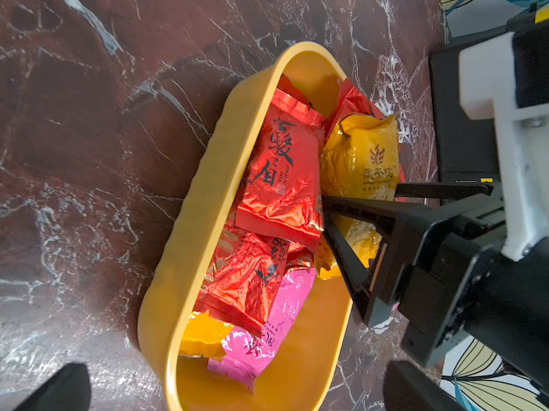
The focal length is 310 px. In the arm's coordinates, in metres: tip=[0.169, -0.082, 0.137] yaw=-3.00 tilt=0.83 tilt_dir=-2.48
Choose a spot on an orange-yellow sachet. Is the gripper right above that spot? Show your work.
Orange-yellow sachet: at (362, 162)
Going straight down, the gripper lands at: (89, 273)
Gap right in the picture: about 0.137 m
Gap up in the picture: about 0.061 m
Picture right, in the arm's axes = (cos(yaw), sin(yaw)) = (cos(-3.00), sin(-3.00)) = (-0.990, -0.141)
Picture up, in the arm's axes = (-sin(yaw), cos(yaw)) = (0.141, -0.990)
Move = gap right * picture right + gap up * picture up = 0.137 * (-0.990, -0.141) + 0.061 * (0.141, -0.990) = (-0.127, -0.080) m
New position = tip + move = (0.169, -0.082) + (-0.127, -0.080) = (0.042, -0.162) m
Distance to move = sqrt((-0.127)^2 + (-0.080)^2) = 0.150 m
Lined up (within 0.02 m)? 0.150 >= 0.02, so no
